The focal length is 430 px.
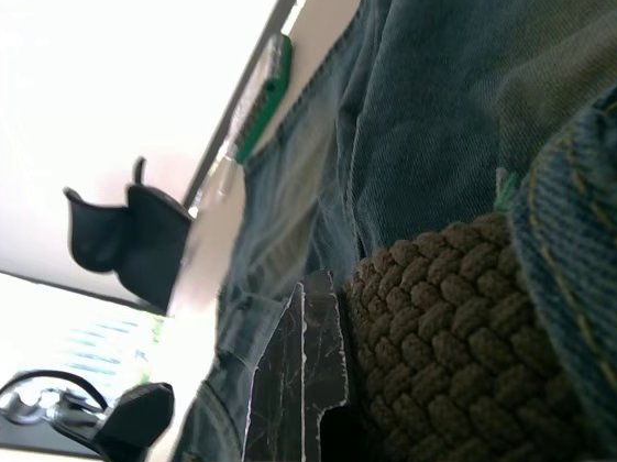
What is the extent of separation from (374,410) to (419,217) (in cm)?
9.3

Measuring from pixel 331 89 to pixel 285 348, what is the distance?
0.32 metres

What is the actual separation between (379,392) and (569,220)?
38 millimetres

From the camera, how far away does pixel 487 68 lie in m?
0.15

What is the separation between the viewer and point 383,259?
76 millimetres

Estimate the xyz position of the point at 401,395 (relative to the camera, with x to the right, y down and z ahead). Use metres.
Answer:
(0.014, 0.024, 0.062)

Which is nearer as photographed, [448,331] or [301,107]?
[448,331]

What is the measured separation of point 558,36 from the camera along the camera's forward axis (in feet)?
0.44

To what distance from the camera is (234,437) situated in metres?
0.29

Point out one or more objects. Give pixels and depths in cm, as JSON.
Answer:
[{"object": "braid", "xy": [449, 349], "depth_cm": 6.3}]

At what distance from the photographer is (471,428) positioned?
0.06 metres

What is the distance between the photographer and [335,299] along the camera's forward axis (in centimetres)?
7.7

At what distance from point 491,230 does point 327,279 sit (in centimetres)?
3.2

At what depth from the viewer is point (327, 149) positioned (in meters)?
0.30

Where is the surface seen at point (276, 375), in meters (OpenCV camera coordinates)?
(-0.005, 0.022, 0.067)

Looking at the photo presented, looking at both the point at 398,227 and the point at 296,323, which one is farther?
the point at 398,227

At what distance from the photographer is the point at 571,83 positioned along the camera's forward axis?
12.5cm

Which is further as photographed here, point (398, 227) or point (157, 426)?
point (157, 426)
